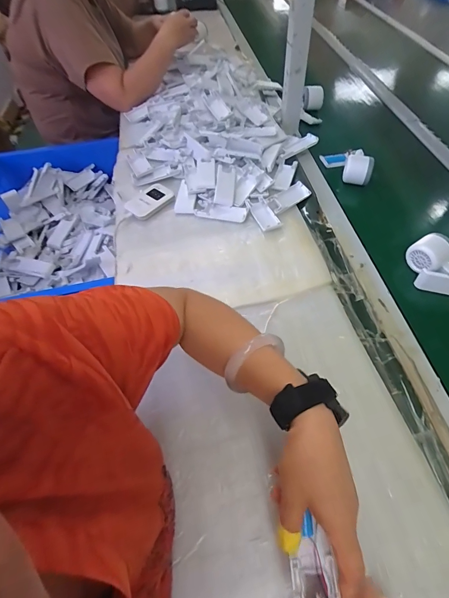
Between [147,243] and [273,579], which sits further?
[147,243]

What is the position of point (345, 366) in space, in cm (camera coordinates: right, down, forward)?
(17.3, 9.5, 45.6)

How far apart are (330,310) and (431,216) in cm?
45.7

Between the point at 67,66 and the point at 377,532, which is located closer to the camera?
the point at 377,532

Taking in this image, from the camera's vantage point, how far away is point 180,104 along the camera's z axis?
0.810 m

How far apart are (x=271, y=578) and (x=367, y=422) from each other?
196 mm

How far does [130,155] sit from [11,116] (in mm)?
2200

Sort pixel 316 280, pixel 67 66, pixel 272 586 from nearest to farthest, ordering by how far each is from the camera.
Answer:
pixel 272 586
pixel 316 280
pixel 67 66

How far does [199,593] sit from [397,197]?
0.799 metres

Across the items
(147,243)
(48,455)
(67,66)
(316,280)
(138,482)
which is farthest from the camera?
(67,66)

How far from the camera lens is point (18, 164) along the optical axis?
3.005 feet

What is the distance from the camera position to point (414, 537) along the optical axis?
342mm

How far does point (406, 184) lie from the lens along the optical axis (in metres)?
0.750

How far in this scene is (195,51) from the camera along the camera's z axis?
3.401 feet

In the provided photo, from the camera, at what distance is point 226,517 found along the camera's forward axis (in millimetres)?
372

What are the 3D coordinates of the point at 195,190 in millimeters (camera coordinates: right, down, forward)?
(-56, -224, 662)

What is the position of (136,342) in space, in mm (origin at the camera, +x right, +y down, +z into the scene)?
(-72, 35, 283)

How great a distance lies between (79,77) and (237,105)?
0.441m

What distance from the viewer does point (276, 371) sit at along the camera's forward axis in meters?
0.327

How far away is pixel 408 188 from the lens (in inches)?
29.34

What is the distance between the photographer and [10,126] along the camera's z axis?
1.948 m

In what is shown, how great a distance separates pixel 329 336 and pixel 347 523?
0.262 meters

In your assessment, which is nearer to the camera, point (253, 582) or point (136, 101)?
point (253, 582)
